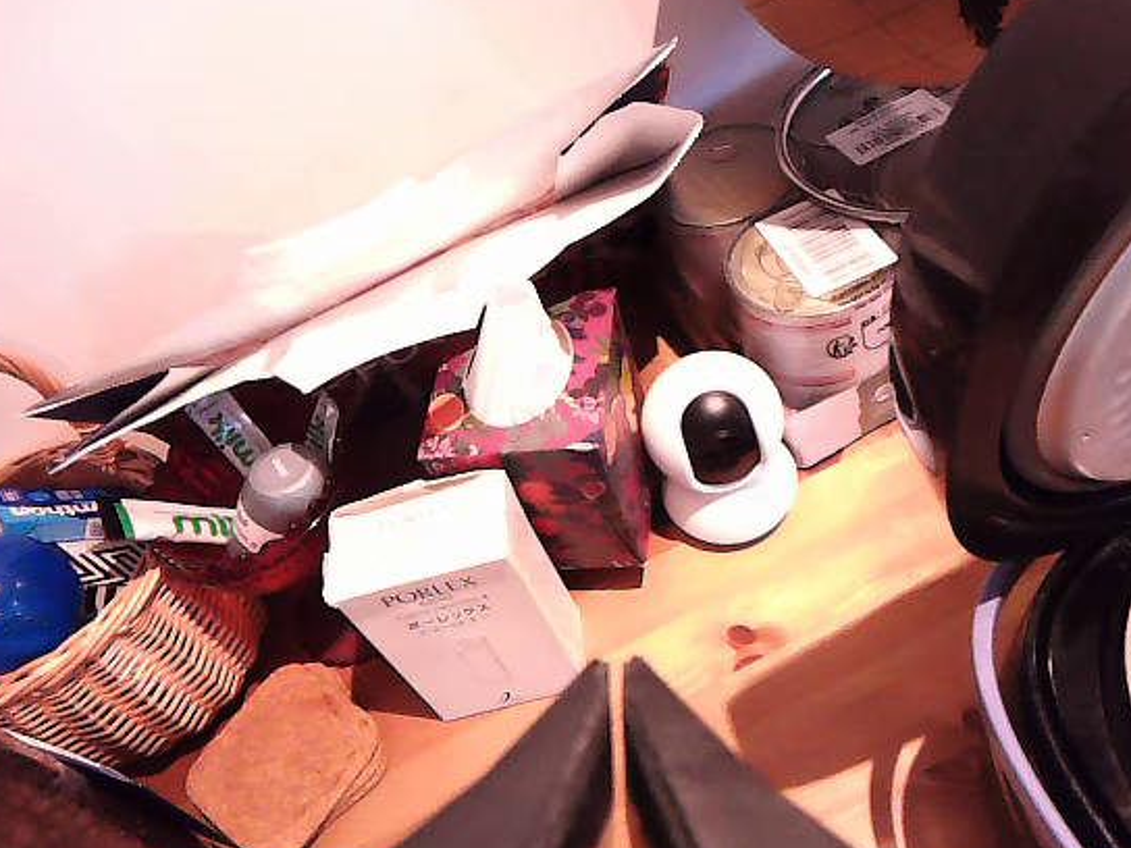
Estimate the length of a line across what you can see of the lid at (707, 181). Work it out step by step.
Physical span: about 7.8 cm
Opposite edges: (668, 194), (775, 159)
Span in the image = sqrt((775 - 668)^2 + (194 - 159)^2) = 113 px
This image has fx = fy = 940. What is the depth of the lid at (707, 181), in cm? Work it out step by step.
Depth = focal length * physical span / span in the image = 940 * 7.8 / 113 = 64.9 cm
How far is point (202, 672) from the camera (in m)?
0.613
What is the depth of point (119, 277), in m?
0.660
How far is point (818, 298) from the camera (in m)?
0.580
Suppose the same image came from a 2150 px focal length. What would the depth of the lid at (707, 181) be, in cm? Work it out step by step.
Depth = focal length * physical span / span in the image = 2150 * 7.8 / 113 = 148.4 cm
